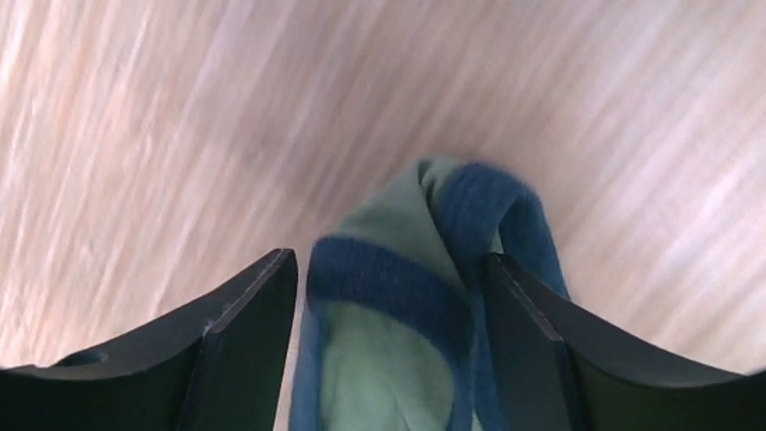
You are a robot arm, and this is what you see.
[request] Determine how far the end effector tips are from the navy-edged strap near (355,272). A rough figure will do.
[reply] 1 centimeter
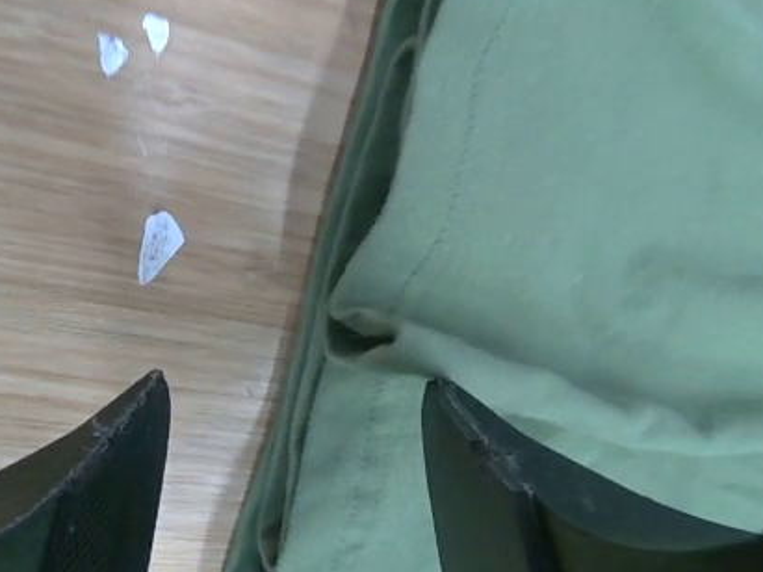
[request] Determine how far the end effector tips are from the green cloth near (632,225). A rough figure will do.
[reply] 11 centimeters
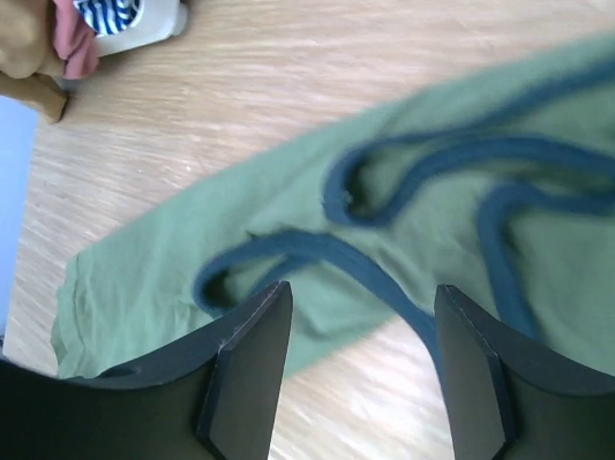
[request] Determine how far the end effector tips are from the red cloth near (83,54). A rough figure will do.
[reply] 42 centimeters
